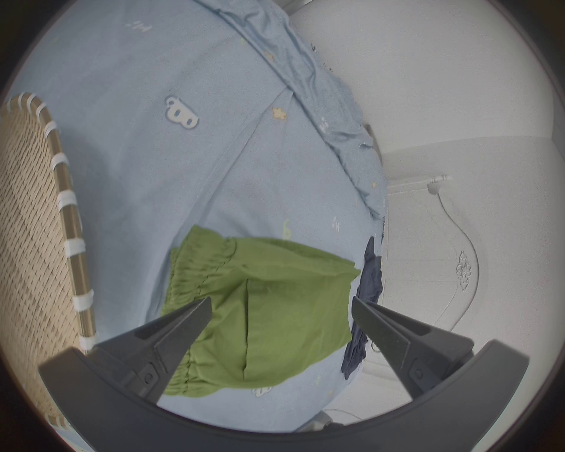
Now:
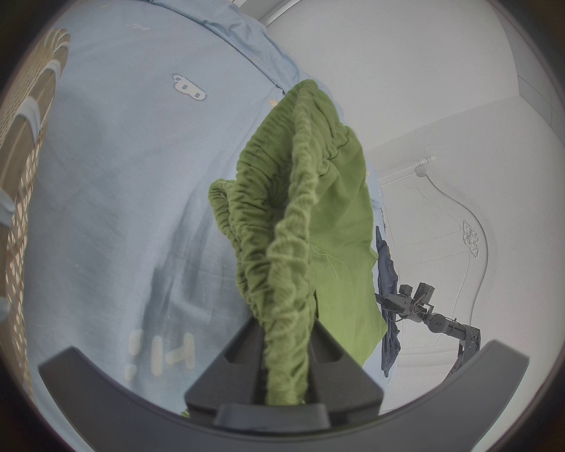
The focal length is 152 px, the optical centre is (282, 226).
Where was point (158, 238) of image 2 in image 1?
[154, 269]
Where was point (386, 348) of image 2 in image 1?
[349, 354]
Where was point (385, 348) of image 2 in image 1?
[348, 354]
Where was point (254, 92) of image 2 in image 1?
[255, 104]
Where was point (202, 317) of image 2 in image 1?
hidden
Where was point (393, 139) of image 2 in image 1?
[414, 147]
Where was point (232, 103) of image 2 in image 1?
[225, 125]
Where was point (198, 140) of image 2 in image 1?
[184, 181]
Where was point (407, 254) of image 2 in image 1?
[398, 269]
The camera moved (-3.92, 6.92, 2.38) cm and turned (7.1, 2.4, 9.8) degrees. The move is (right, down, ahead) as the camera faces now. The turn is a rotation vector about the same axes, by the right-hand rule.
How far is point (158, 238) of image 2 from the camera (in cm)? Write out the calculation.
In image 1: (154, 269)
Lens distortion: too large to triangulate
Depth ≈ 8.2 cm
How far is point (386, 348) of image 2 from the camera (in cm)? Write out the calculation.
In image 1: (349, 354)
Lens distortion: too large to triangulate
Depth ≈ 39.0 cm
